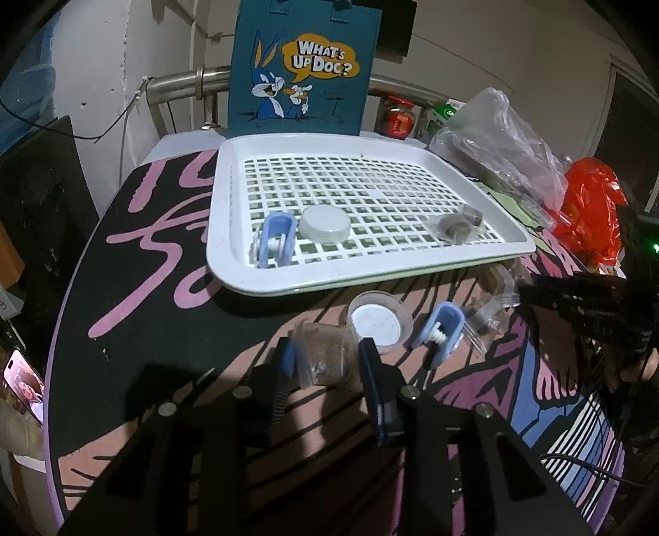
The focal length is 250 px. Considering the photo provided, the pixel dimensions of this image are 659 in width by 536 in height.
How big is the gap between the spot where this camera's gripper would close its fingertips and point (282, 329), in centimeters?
3.1

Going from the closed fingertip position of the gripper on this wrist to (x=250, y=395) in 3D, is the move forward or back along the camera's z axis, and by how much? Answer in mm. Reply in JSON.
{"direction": "back", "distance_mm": 56}

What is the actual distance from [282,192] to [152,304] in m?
0.15

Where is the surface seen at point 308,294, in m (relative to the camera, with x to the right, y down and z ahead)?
(-0.012, 0.010, 0.167)

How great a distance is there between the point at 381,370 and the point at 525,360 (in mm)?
153

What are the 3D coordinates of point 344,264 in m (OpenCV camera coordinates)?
(0.010, -0.008, 0.136)

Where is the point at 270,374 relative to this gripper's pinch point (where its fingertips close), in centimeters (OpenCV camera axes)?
(-2.1, 0.2, -4.0)

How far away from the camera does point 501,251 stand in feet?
0.58

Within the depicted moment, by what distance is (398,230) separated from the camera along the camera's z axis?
21.4 centimetres

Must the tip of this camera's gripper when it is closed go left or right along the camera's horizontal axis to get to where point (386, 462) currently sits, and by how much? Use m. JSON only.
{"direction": "right", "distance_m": 0.030}

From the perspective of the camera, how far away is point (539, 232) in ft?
1.04

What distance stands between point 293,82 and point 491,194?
41.4 centimetres

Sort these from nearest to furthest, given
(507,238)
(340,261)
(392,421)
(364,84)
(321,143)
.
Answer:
(392,421) → (340,261) → (507,238) → (321,143) → (364,84)

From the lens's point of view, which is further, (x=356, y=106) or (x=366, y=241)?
(x=356, y=106)

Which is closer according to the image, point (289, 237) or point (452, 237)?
point (289, 237)

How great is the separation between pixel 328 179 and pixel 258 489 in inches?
10.81

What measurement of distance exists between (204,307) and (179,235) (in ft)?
0.27

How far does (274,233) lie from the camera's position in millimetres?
168

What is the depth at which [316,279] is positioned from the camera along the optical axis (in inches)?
5.02

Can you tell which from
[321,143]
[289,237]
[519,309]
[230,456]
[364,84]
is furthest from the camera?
[364,84]

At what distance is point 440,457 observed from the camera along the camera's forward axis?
4.8cm

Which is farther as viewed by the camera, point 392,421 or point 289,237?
point 289,237

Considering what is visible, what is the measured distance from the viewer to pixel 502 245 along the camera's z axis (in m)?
0.19

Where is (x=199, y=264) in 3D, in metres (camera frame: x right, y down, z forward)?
(-0.093, -0.011, 0.169)

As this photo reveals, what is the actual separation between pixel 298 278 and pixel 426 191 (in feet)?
0.79

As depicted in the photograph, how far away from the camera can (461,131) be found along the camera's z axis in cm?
41.6

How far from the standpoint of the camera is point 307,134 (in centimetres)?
30.0
